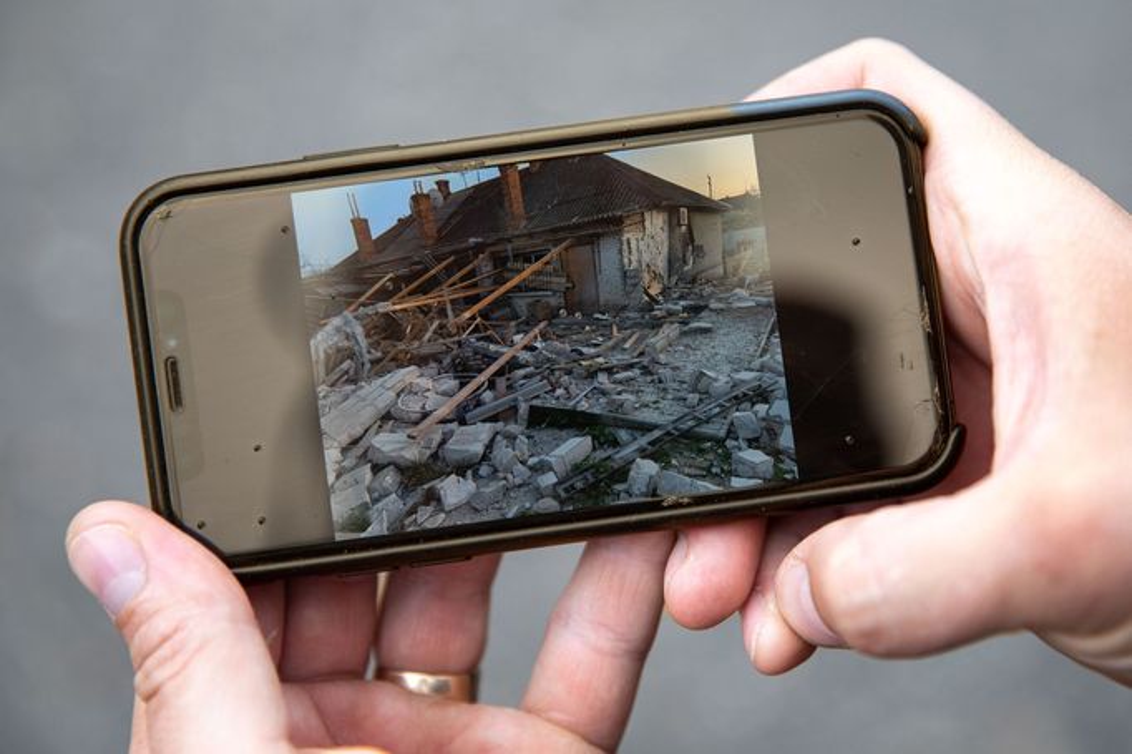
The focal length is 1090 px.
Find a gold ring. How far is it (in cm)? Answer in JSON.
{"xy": [435, 683], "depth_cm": 22.4}
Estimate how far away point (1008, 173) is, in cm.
19.5
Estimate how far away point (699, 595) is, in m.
0.21
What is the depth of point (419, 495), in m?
0.20
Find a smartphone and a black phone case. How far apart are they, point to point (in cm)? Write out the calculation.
Smartphone: at (540, 337), depth: about 19.9 cm
Black phone case: at (565, 522), depth: about 20.0 cm
Difference in the image plane: about 3.4 cm
Depth difference = 20.0 - 19.9 = 0.1 cm
Total distance = sqrt(difference in the image plane^2 + depth difference^2) = sqrt(3.4^2 + 0.1^2) = 3.4 cm
